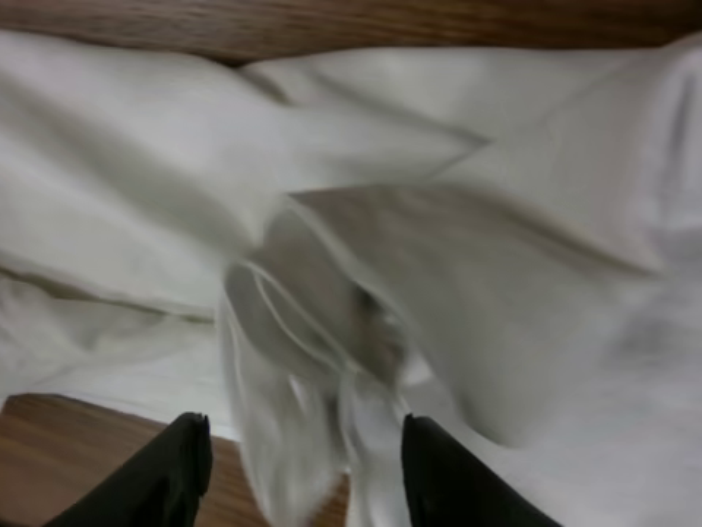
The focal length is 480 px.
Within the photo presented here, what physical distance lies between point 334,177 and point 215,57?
4.7 cm

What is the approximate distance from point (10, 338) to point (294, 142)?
160 millimetres

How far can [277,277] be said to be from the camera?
0.15 metres

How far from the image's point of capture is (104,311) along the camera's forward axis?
18.0 centimetres

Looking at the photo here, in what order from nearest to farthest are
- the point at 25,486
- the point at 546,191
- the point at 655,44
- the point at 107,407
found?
the point at 655,44
the point at 546,191
the point at 107,407
the point at 25,486

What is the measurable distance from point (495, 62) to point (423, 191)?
0.04 metres

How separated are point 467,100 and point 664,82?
0.04 metres

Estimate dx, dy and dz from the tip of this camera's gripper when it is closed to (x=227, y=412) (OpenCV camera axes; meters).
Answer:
(-0.040, 0.025, 0.091)

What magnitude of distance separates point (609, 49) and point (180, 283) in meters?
0.14

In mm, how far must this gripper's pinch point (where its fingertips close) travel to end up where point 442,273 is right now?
70

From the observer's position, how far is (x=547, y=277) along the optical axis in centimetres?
14.0

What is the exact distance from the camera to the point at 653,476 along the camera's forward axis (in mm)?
162

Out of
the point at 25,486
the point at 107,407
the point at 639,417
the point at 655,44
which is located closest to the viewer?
the point at 655,44

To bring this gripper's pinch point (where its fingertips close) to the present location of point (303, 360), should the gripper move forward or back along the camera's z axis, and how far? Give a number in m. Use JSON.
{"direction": "forward", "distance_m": 0.070}

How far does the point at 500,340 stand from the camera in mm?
150

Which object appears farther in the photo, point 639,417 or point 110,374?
point 110,374

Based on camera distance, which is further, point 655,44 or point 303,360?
point 303,360

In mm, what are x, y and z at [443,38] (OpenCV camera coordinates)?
(22, -53, 114)

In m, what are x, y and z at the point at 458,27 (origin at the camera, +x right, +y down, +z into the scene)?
(0.025, -0.055, 0.112)

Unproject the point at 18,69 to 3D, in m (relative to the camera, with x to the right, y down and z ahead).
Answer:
(-0.106, -0.062, 0.140)

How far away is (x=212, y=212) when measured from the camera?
0.499 ft

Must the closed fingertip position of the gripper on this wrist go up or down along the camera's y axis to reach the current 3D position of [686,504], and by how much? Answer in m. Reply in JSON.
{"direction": "down", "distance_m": 0.043}

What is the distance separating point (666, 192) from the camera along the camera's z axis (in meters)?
0.12

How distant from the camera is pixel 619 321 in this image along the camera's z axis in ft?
0.46

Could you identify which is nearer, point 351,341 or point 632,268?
point 632,268

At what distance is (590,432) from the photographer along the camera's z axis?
6.26 inches
